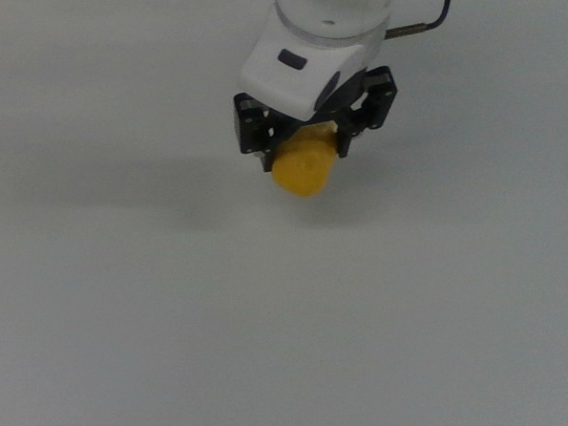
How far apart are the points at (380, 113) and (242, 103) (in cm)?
13.1
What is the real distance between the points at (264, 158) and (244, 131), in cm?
6.3
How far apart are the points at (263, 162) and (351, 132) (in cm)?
8.7
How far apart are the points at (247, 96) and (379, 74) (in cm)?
11.9
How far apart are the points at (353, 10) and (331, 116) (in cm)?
15.9
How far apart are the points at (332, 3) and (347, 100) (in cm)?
12.7
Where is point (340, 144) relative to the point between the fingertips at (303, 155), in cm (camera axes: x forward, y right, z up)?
-1.1, 3.4, 0.9
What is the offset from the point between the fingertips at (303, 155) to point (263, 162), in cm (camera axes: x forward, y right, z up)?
-1.5, -4.0, -0.9
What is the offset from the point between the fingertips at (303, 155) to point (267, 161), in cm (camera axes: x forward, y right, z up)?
-2.3, -3.7, -0.9
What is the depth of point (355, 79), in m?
0.68
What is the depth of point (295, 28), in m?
0.62
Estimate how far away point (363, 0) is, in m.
0.59
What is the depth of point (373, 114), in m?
0.77
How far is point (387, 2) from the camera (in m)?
0.61
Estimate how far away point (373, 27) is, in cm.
61.7
